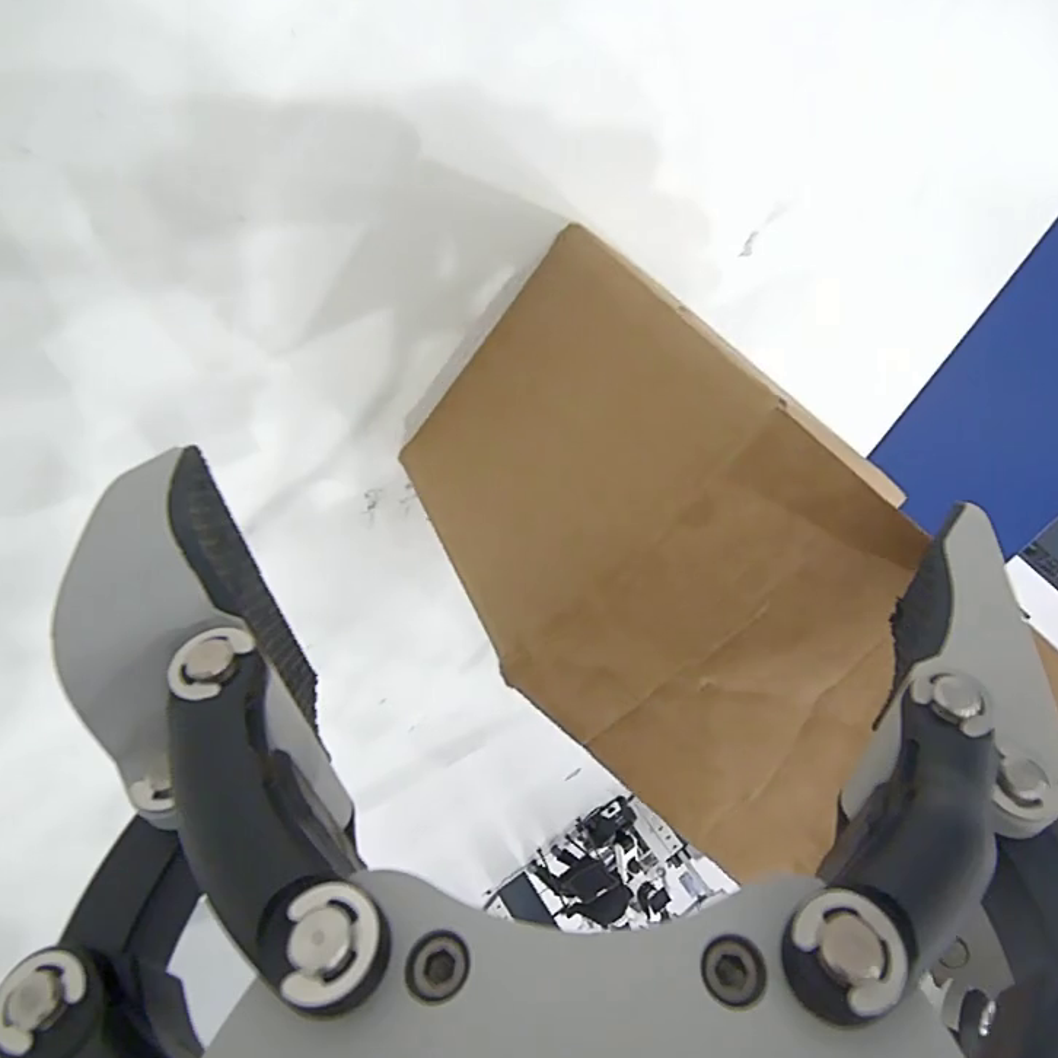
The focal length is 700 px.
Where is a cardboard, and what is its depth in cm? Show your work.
Pixel: (674, 558)
Edge pixels: (548, 715), (803, 411)
Size in the image = sqrt((803 - 548)^2 + (715 - 411)^2) = 397 px
Real size ≈ 8.3 cm
Depth = focal length * real size / size in the image = 700 * 8.3 / 397 = 14.6 cm
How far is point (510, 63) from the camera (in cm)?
13.2
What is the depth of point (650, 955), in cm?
5.9
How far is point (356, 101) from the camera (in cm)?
12.0
